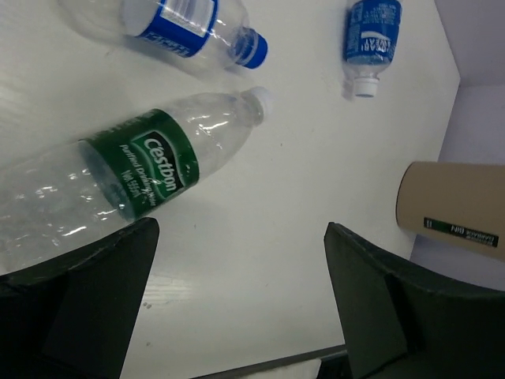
Taking the gripper as zero, is the blue label at x=374, y=20's sideways error toward the camera's right or left?

Right

Would moving the bottle at x=71, y=197 a bit to the right, as the camera sees it, bring it sideways closer to the blue label at x=374, y=20?

Yes

Under the convention that brightness falls off with distance from the lens in a depth image, which object shows up more dimly, the bottle at x=71, y=197 or the blue label at x=374, y=20?

The blue label

